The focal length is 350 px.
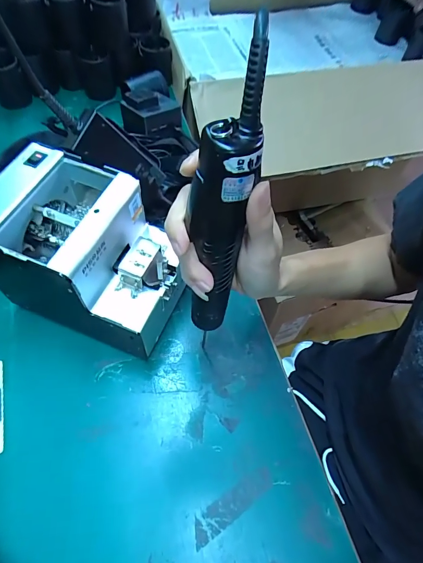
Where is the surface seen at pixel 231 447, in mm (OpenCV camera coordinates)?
(20, 173, 351)

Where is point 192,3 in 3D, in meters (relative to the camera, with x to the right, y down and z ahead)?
(-0.044, -0.645, 0.845)

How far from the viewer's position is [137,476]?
1.105 feet

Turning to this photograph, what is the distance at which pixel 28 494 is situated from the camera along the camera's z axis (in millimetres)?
321

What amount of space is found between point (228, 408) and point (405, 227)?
271mm

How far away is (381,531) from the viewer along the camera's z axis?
405 millimetres

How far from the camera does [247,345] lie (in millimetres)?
411

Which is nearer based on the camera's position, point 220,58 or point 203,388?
point 203,388

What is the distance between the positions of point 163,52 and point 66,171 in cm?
42.3

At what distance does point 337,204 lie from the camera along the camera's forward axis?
1.04m

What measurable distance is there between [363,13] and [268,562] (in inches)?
45.75

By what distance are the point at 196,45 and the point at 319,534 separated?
34.77 inches

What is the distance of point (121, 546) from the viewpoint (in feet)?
1.00

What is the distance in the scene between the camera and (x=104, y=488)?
331mm

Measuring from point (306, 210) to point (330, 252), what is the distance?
2.260 ft

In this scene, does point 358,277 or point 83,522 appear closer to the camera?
point 83,522

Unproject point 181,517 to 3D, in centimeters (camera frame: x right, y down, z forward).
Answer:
(-2.9, 22.7, 31.8)

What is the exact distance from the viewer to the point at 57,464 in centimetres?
33.7

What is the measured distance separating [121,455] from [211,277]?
0.710 ft

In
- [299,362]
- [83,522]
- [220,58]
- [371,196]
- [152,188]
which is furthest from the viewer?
[371,196]

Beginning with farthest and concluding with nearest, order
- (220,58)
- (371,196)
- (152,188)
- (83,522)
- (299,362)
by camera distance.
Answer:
(371,196) → (220,58) → (299,362) → (152,188) → (83,522)

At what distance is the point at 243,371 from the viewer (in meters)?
0.40

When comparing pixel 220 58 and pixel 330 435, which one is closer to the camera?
pixel 330 435
